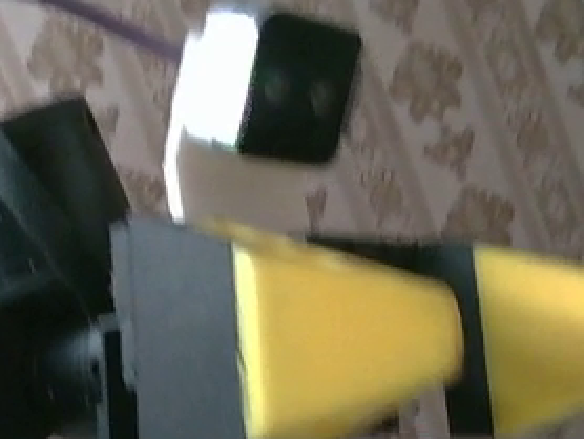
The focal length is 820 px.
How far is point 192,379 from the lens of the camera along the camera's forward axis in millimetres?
151

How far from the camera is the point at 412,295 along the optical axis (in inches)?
5.66

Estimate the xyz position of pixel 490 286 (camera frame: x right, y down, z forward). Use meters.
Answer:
(0.056, 0.020, 0.244)

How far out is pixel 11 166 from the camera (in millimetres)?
257

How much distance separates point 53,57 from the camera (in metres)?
0.69

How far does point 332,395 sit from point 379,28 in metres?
0.63

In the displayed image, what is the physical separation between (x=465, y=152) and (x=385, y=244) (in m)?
0.52

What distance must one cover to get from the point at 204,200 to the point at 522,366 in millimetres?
101

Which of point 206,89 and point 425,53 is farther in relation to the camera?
point 425,53

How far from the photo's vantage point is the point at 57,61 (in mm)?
691

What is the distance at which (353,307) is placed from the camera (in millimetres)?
142

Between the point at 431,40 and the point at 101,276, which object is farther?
the point at 431,40

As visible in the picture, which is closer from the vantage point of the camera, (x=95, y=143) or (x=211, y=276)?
(x=211, y=276)

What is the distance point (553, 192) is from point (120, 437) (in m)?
0.66

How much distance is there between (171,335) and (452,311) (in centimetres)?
5.2

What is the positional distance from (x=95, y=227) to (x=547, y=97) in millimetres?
587

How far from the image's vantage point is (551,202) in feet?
2.54

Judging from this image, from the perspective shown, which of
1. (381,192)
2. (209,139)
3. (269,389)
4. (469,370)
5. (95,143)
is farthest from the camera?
(381,192)

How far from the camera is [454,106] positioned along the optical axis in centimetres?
75.3

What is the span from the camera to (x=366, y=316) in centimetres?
14.2

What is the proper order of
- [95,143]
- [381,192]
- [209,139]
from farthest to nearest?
[381,192]
[95,143]
[209,139]

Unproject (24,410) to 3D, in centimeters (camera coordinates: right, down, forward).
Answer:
(-9.5, 6.8, 27.9)

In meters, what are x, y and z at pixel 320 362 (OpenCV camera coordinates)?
(0.005, 0.024, 0.140)
